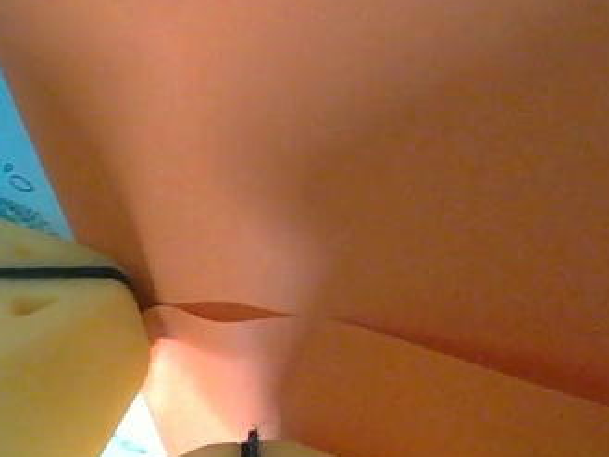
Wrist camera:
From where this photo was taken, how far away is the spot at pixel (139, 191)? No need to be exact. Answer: 9 cm
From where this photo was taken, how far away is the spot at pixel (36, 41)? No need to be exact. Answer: 9 cm
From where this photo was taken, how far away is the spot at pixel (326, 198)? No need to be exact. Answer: 7 cm
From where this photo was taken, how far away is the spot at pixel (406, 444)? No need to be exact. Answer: 8 cm
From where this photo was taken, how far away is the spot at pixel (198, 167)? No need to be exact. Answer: 8 cm
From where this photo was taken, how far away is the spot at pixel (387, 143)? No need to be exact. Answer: 7 cm
